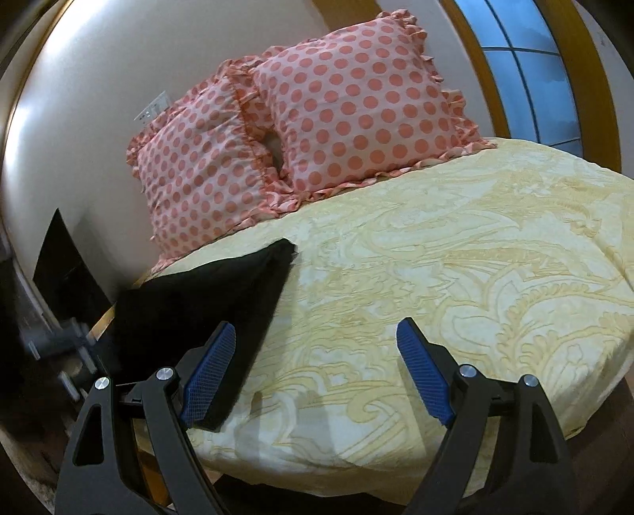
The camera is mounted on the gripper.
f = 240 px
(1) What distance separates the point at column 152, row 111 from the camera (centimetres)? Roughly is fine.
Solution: The point at column 152, row 111 sits about 54 centimetres away.
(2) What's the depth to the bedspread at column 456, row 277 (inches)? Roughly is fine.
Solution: Looks like 6 inches.
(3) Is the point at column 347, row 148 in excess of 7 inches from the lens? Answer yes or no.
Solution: Yes
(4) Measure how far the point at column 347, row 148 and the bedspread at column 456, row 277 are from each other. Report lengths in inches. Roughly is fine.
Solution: Around 14 inches.
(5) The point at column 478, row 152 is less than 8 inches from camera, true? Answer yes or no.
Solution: No
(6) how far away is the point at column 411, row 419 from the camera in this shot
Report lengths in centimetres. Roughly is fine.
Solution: About 9 centimetres from the camera.
